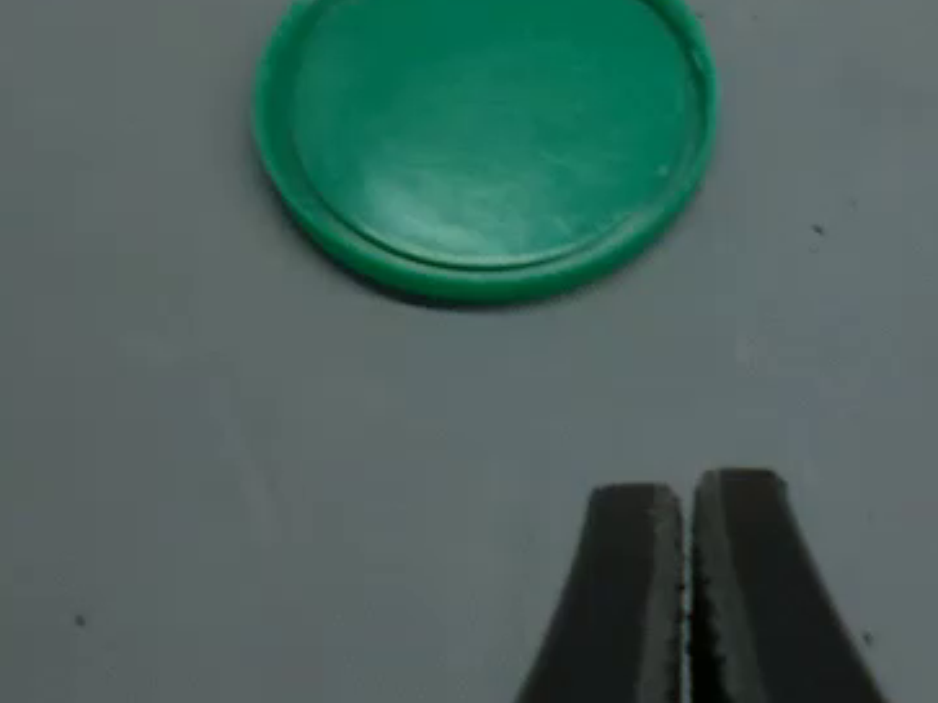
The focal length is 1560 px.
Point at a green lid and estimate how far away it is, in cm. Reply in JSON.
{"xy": [489, 94], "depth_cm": 30.3}
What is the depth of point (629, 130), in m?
0.298
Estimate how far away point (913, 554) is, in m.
0.252
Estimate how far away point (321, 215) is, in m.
0.285
